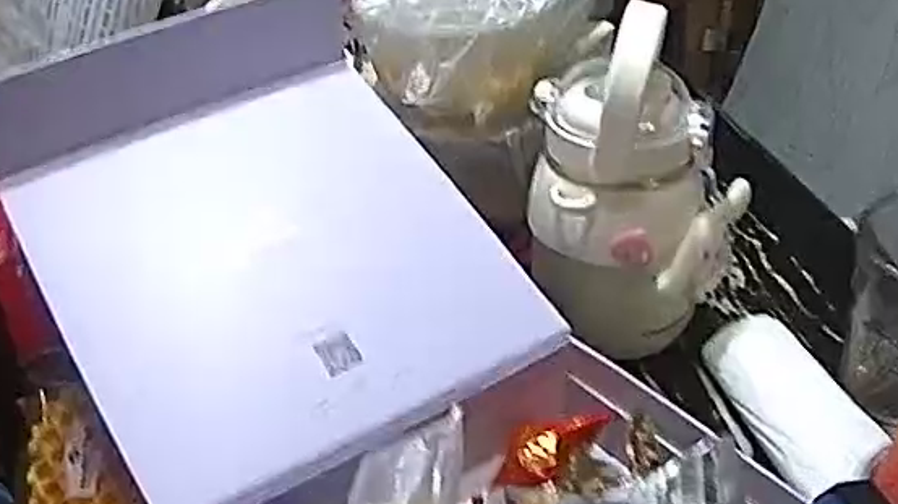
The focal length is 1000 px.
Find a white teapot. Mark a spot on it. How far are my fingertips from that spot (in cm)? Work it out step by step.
Where the fingertips would meet: at (396, 457), depth: about 13.1 cm
White teapot: at (624, 217), depth: about 49.4 cm
Ahead = object depth - fingertip depth = 49.4 - 13.1 = 36.3 cm
Right of the fingertips: about 11.4 cm
Down from the fingertips: about -2.5 cm
Total distance = sqrt(ahead^2 + right^2 + down^2) = sqrt(36.3^2 + 11.4^2 + (-2.5)^2) = 38.1 cm
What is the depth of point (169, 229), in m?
0.494
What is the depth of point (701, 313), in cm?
58.4
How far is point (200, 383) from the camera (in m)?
0.442
